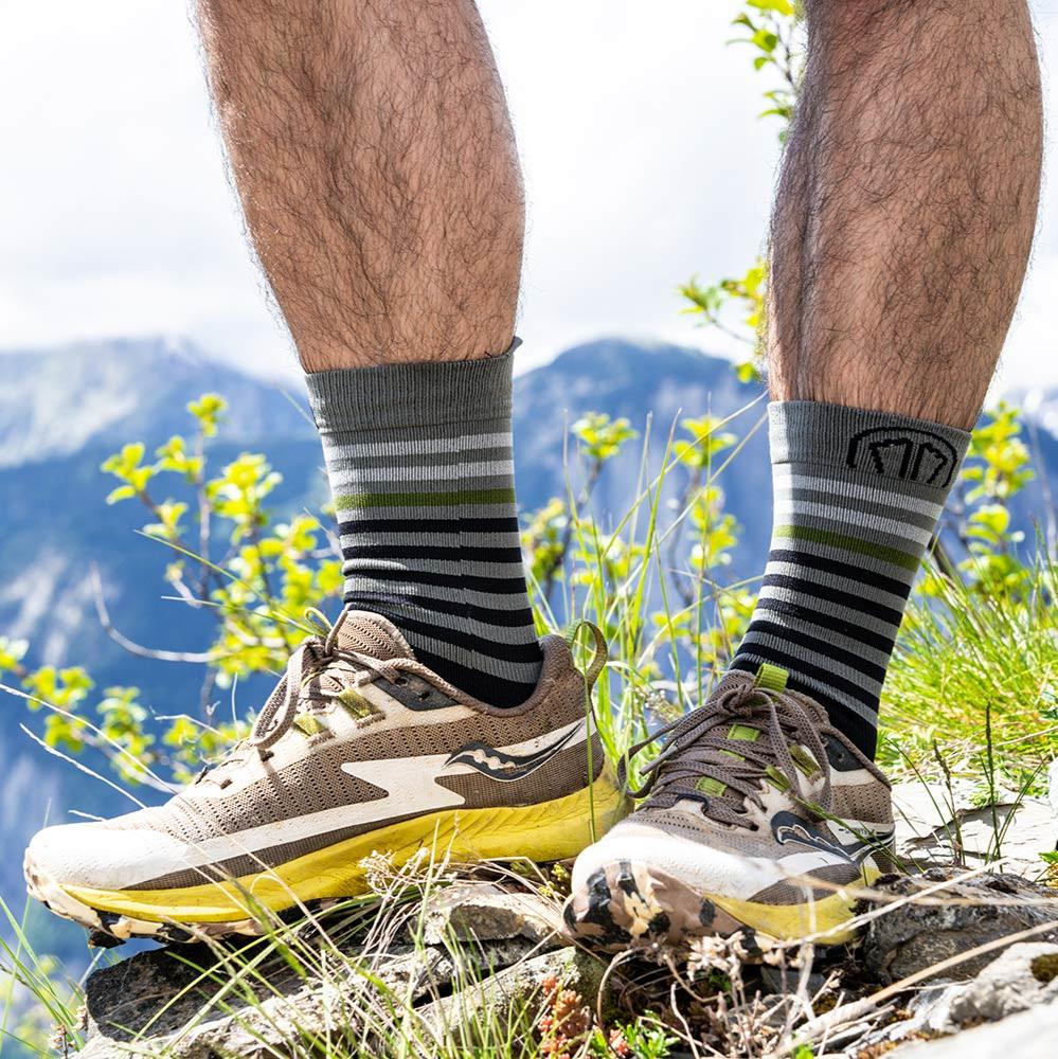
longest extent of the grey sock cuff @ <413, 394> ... 4 inches.
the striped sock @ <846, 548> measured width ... 3 inches.
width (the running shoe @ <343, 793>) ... 5 inches.
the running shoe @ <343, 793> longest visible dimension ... 11 inches.
